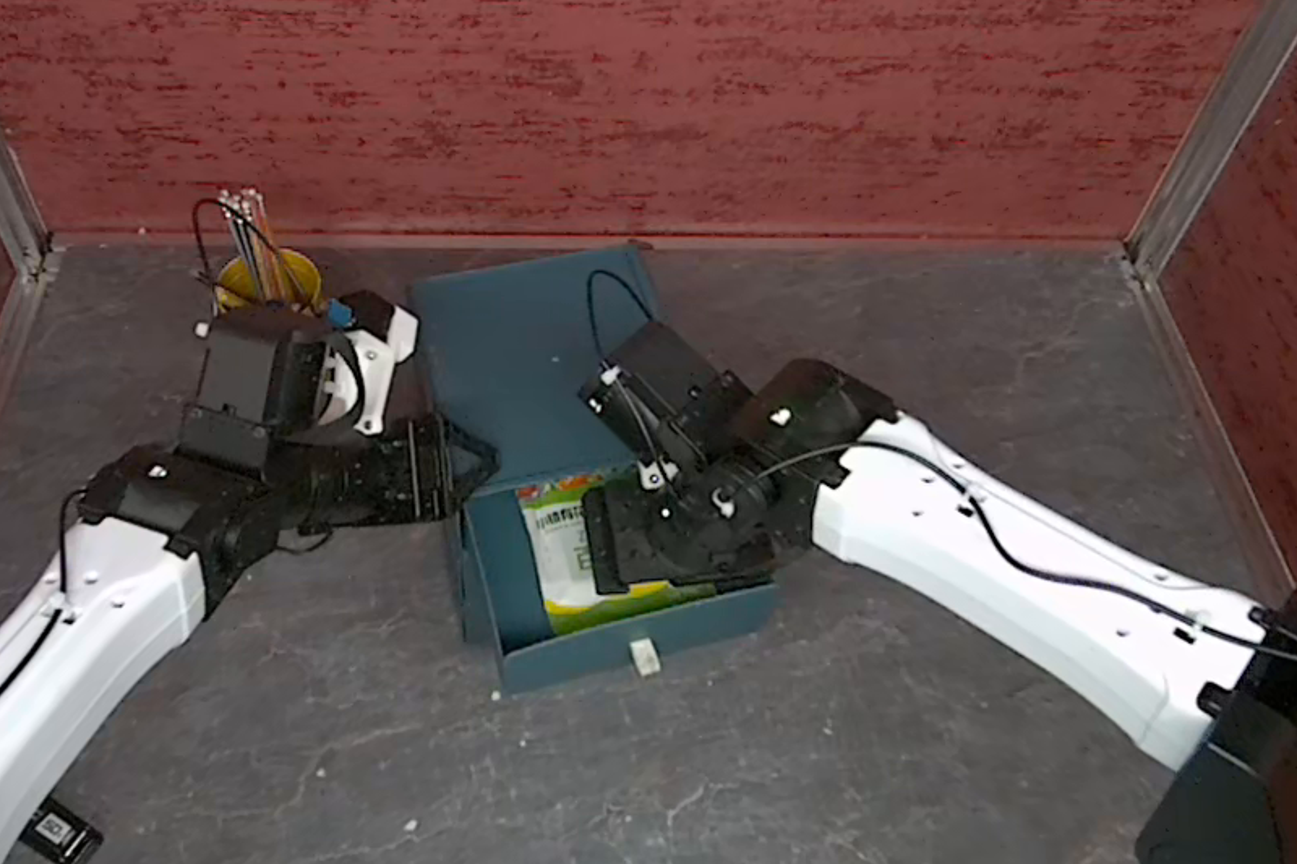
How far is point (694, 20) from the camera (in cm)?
105.6
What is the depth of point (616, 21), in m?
1.06
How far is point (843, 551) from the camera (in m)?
0.55
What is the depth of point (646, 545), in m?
0.72
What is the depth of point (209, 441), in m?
0.63
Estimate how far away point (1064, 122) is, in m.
1.16
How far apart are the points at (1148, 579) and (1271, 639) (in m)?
0.05
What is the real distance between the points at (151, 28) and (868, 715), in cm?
85.6
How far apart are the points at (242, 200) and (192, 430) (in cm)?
43.7
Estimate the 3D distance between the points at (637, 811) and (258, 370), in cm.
46.9
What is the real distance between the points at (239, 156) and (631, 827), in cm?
73.7
